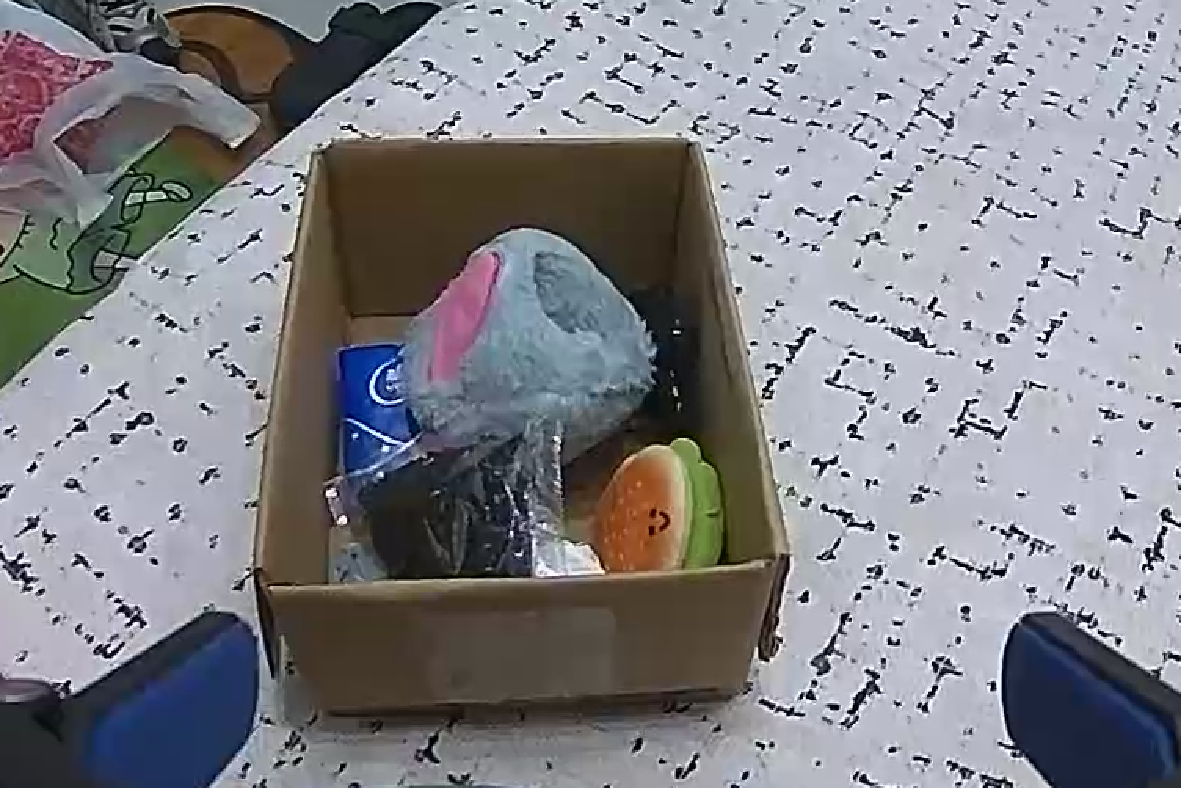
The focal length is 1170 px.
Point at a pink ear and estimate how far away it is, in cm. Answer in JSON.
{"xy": [458, 308], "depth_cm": 40.1}
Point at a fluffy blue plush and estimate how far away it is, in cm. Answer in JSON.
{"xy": [563, 350], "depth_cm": 38.9}
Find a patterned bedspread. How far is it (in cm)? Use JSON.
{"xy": [1147, 308], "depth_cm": 51.4}
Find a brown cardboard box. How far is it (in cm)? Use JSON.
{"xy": [389, 223], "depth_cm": 45.2}
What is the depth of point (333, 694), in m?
0.347
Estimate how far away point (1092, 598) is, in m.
0.407
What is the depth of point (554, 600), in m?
0.315
